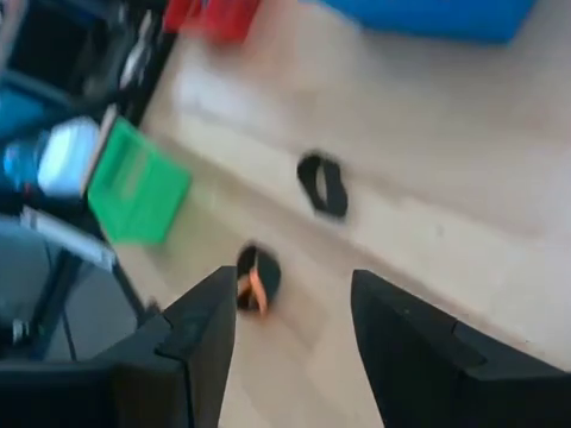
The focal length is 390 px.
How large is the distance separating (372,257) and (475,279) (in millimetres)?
62

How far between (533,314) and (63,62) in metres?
2.65

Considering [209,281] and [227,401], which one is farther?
[227,401]

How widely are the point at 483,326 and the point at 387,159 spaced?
0.12 m

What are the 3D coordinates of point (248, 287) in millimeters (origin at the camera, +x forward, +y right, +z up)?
(292, -29, -56)

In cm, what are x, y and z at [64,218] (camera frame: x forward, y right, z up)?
(56.2, -33.5, -0.6)

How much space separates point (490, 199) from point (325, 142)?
0.13 meters

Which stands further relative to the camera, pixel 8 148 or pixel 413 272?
pixel 8 148

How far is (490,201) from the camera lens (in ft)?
0.69

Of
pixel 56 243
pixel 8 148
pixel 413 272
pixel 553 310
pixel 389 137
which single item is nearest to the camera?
pixel 553 310

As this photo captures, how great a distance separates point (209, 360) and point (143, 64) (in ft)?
1.97

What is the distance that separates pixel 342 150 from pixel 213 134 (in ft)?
0.61

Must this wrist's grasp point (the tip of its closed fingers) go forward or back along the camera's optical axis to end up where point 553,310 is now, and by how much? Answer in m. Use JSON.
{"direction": "forward", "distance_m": 0.069}

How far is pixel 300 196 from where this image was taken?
1.007ft

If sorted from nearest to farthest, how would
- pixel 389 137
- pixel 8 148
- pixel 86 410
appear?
pixel 86 410
pixel 389 137
pixel 8 148

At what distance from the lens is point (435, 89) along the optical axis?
248 mm

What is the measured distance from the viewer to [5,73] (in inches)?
81.89

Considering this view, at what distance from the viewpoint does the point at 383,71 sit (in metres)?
0.28

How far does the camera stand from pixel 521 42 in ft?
0.72

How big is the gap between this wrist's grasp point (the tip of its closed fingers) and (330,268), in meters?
0.16

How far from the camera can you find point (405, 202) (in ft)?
0.80

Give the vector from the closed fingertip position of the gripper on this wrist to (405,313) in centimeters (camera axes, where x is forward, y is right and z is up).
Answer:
(-3.1, 2.0, 0.0)

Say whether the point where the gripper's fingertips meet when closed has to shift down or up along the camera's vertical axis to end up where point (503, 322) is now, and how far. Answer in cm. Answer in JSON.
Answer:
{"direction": "down", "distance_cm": 3.3}

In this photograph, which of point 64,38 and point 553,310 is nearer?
point 553,310

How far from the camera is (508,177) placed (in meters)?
0.21

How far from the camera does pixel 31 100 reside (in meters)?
2.20

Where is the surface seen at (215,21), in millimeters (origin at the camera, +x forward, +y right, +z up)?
(397, -73, 200)
